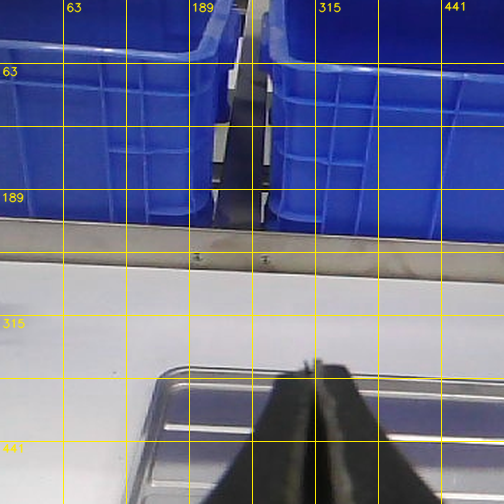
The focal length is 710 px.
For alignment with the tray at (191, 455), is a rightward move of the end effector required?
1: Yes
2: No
2
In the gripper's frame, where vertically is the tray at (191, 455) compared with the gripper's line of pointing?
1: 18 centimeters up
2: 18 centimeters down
2
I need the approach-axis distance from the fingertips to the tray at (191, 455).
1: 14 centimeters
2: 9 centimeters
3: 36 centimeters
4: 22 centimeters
4
